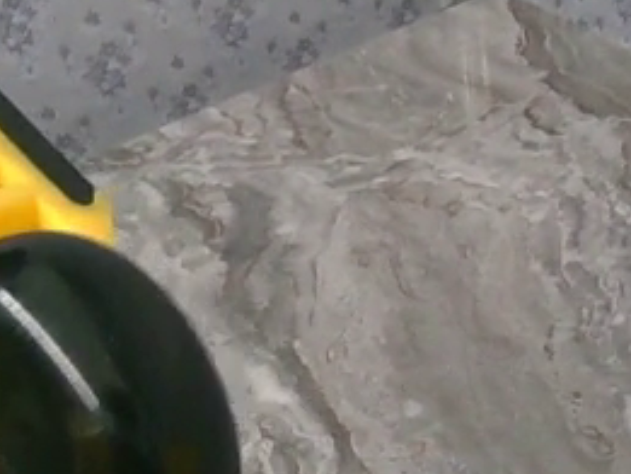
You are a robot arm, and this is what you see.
Query: ok so point (x=624, y=438) and point (x=42, y=61), which one is further away from the camera in this shot
Result: point (x=42, y=61)
Query: Could you estimate how far point (x=276, y=422) is from the camera? I need it in centimetres. Leave out the unit.
Result: 50.4
Query: Tell me how far into the scene point (x=110, y=64) sits, measured from the camera. I need it in centimetres. Leave out the unit.
Result: 78.2
